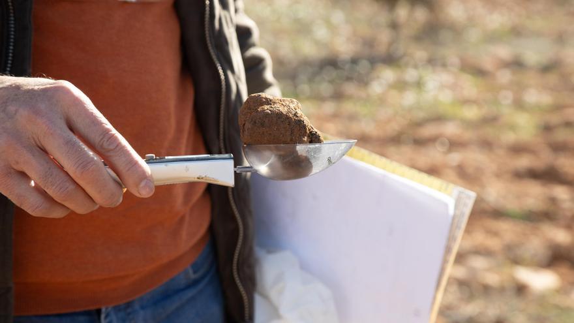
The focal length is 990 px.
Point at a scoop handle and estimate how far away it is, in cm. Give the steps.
Position in the image: (190, 169)
Opposite edges: (107, 171), (234, 169)
Span in pixels = sqrt((234 - 107)**2 + (171 - 169)**2) = 127 px
True span ~ 8.9 cm
Distance from the camera = focal length * true span / span in pixels = 990 * 8.9 / 127 = 69.4 cm
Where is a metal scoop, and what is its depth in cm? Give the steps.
Position in the image: (254, 156)
Opposite edges: (111, 175), (354, 144)
Span in pixels = sqrt((354 - 111)**2 + (175 - 144)**2) = 245 px
True span ~ 18.1 cm
Distance from the camera = focal length * true span / span in pixels = 990 * 18.1 / 245 = 73.1 cm
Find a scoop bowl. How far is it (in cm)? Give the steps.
Position in the image: (294, 158)
Opposite edges: (248, 162), (354, 143)
Span in pixels = sqrt((354 - 248)**2 + (162 - 143)**2) = 108 px
True span ~ 8.0 cm
Distance from the camera = focal length * true span / span in pixels = 990 * 8.0 / 108 = 73.3 cm
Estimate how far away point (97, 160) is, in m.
0.65
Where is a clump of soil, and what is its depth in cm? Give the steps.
Position in the image: (275, 122)
Opposite edges: (239, 113), (320, 133)
Span in pixels = sqrt((320 - 239)**2 + (133 - 113)**2) = 83 px
True span ~ 6.3 cm
Distance from the camera = focal length * true span / span in pixels = 990 * 6.3 / 83 = 75.1 cm
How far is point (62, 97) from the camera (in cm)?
65.9
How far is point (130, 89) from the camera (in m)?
0.81
